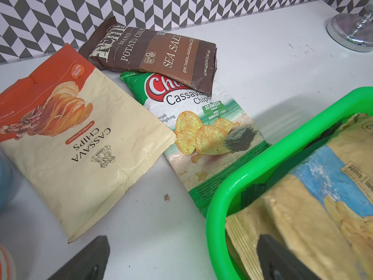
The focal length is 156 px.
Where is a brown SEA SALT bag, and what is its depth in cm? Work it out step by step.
Pixel: (156, 53)
Endpoints: (89, 38), (215, 69)
Apparent size = √((215 − 89)² + (69 − 38)²) = 130 px
True size ≈ 27.1 cm
Depth = focal length × true size ÷ apparent size = 156 × 27.1 ÷ 130 = 32.5 cm
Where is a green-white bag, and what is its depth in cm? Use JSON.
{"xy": [199, 125], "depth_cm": 27.4}
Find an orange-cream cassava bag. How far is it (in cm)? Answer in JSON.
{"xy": [73, 135], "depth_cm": 22.7}
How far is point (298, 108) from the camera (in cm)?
32.2
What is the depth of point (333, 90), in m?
0.36
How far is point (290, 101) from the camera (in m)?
0.33
